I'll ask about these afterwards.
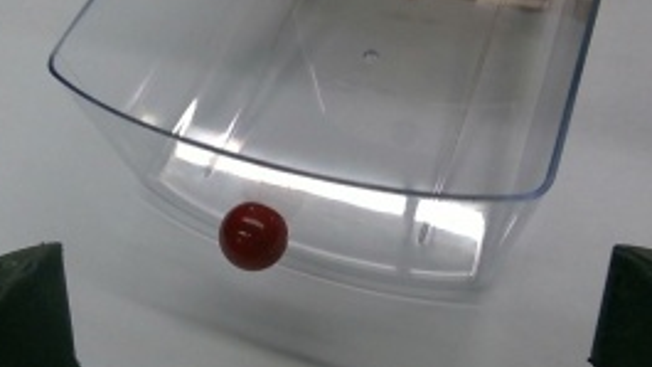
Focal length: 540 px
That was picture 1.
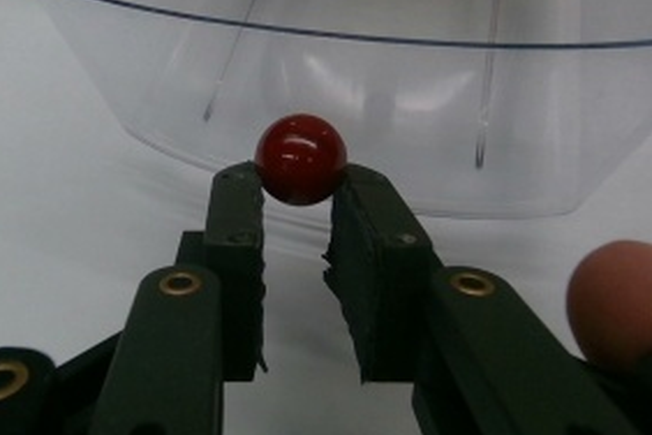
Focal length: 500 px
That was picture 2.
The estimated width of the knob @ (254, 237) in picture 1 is 18 millimeters.
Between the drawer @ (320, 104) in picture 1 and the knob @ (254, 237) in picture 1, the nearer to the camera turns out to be the knob.
